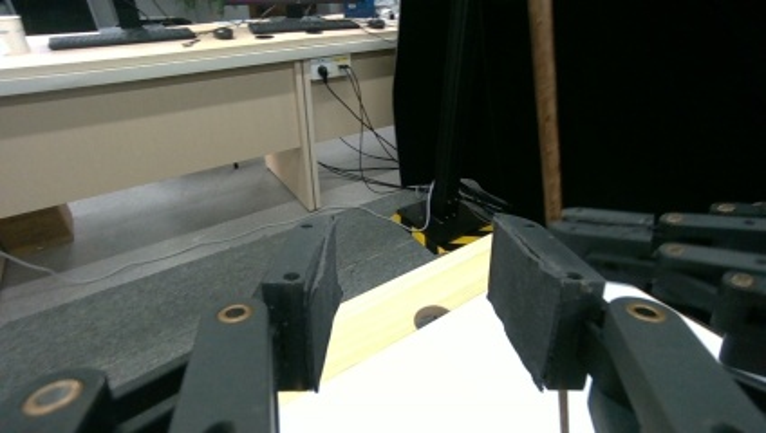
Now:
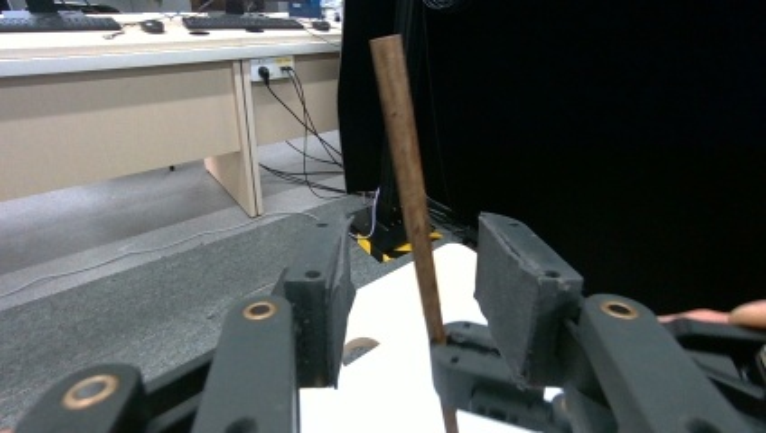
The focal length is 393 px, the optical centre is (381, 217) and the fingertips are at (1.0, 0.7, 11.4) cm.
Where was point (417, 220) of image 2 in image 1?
[548, 111]
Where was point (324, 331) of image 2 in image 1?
[494, 181]
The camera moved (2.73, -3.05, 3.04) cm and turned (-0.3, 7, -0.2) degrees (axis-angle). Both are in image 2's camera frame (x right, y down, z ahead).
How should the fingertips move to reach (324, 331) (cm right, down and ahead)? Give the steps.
Match in image 1: (494, 181)
Lens distortion: small
Without the rotation = (494, 181) rotated by (0.3, -7, 0.2) degrees = (444, 180)
Parallax in y = 180 - 331 = -151 px
Pixels from centre = 180 - 217 = -37 px
Depth = (focal length * move down - pixels from centre * move ahead) / parallax = (393 * (-3.05) - (-37) * 3.04) / (-151) = (-1198.65 - (-112.48)) / (-151) = -1086.17 / (-151) = 7.2 cm
Right of the camera = (x - centre x) * depth / focal length = (324 - 381) * 7.2 / 393 = -1.0 cm
Down from the camera = (y - centre y) * depth / focal length = (331 - 217) * 7.2 / 393 = 2.1 cm
Offset = (right, down, depth) - fingertips = (-1.0, 2.1, 7.2) - (1.0, 0.7, 11.4) = (-2.0, 1.4, -4.2) cm
Would the fingertips close on that exact spot? maybe
